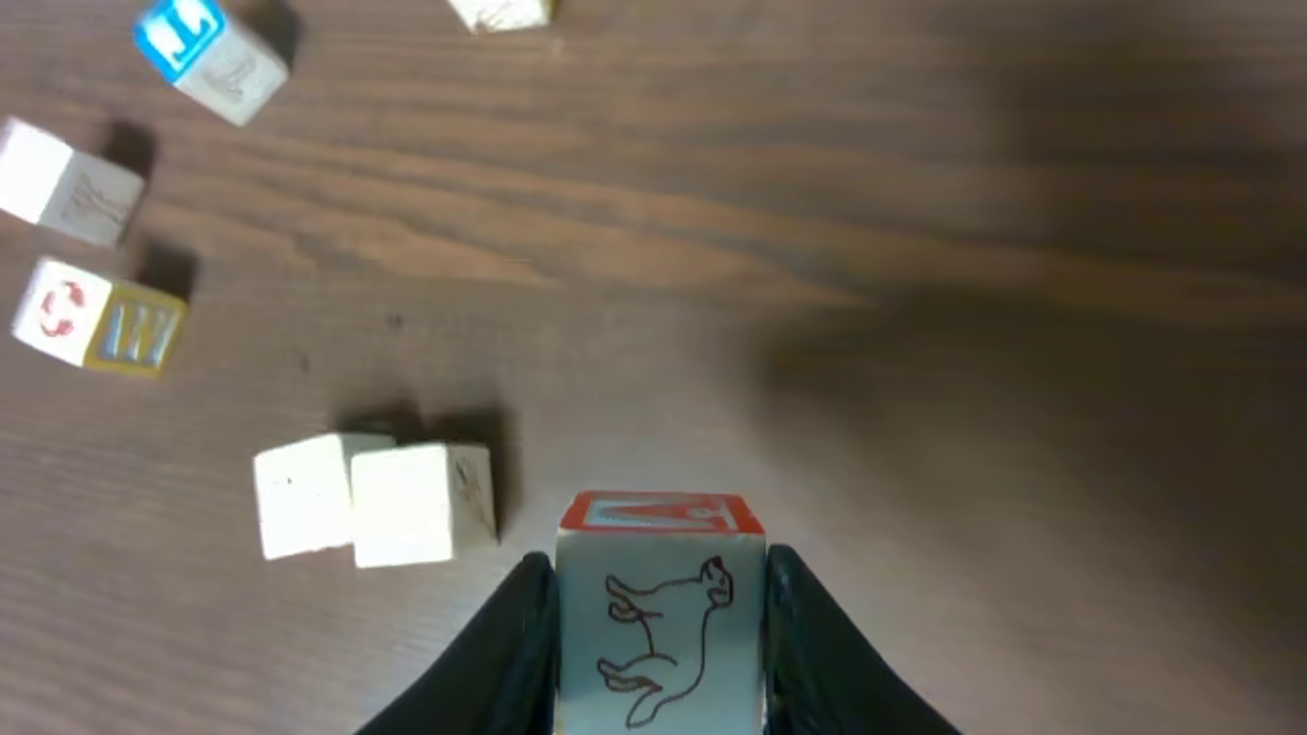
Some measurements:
Question: Out of the smooth cream cube at pixel (423, 497) and the red horse drawing, which is closer in? Use a full sentence.
Answer: In the comparison between the smooth cream cube at pixel (423, 497) and the red horse drawing, the closer to the camera is the red horse drawing.

Question: The smooth cream cube at pixel (423, 497) — how wide is it in reality? Use a full sentence.
Answer: The smooth cream cube at pixel (423, 497) has a width of 39 millimetres.

Question: How far is the red horse drawing at pixel (668, 609) to the smooth cream cube at pixel (423, 497)? Use a full sentence.
Answer: The estimated distance from the smooth cream cube at pixel (423, 497) to the red horse drawing at pixel (668, 609) is 119 millimetres.

